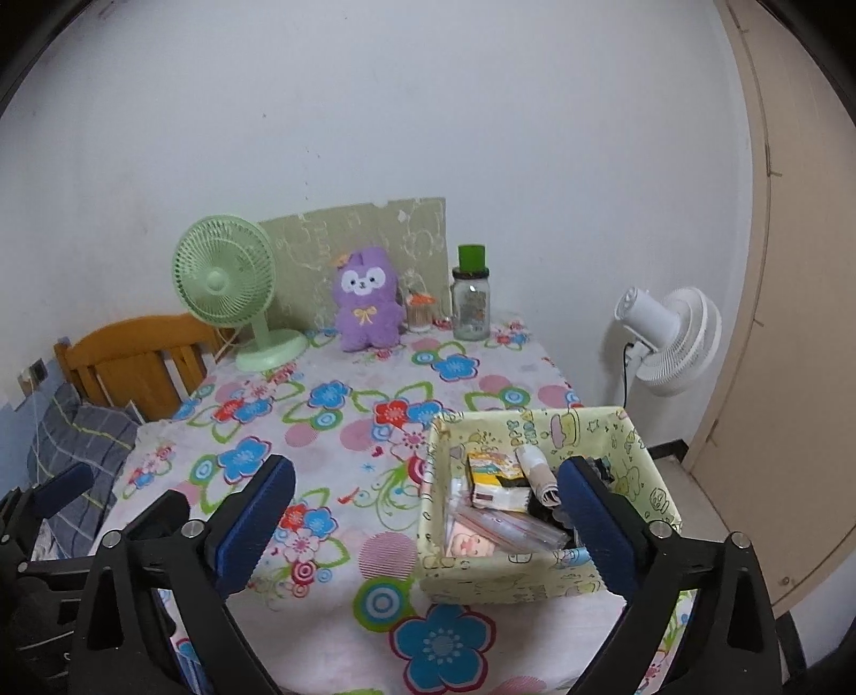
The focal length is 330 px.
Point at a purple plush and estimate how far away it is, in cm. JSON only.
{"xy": [369, 317], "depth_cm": 62.8}
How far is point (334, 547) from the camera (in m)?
0.284
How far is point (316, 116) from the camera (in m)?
0.527
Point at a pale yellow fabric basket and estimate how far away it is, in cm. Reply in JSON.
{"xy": [598, 433], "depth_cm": 29.8}
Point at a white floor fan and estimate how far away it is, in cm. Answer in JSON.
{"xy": [679, 331], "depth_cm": 59.4}
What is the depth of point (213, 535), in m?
0.064
